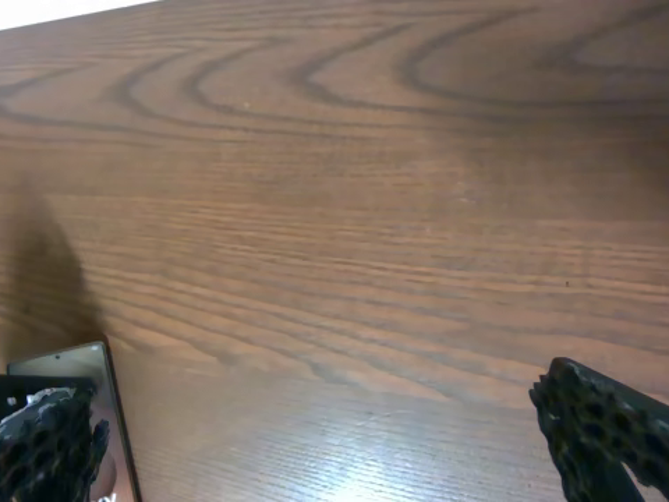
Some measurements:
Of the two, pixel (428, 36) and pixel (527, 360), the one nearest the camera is pixel (527, 360).
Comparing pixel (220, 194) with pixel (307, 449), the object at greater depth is pixel (220, 194).
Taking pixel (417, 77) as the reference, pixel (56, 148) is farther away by 98 millimetres.
